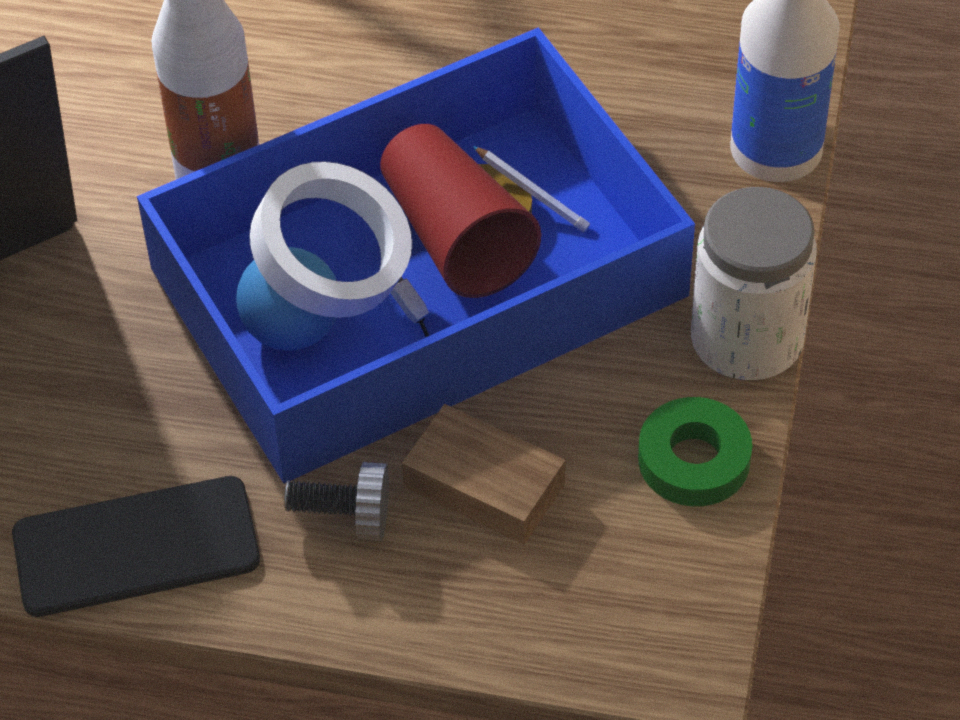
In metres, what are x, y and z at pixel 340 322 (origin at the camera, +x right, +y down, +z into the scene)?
(-0.092, -0.025, 1.647)

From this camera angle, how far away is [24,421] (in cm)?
160.8

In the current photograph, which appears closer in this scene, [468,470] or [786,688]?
[468,470]

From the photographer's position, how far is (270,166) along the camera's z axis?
1657 mm

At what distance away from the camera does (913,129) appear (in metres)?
2.74

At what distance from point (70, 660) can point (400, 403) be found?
894mm

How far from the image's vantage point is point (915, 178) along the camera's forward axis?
8.853ft

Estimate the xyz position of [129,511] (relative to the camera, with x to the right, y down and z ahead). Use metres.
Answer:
(-0.218, 0.094, 1.555)

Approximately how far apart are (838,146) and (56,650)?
1.01 metres

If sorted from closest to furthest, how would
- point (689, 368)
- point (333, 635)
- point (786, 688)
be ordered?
point (333, 635), point (689, 368), point (786, 688)

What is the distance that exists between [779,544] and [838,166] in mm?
492

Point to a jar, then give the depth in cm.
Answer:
(753, 283), 153.6 cm

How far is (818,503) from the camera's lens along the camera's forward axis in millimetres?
2453

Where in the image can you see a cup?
[454,206]

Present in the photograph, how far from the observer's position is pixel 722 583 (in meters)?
1.52

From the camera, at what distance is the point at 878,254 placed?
263.7cm

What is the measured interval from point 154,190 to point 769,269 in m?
0.40

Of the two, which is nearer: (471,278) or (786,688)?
(471,278)

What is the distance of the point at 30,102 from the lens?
61.32 inches
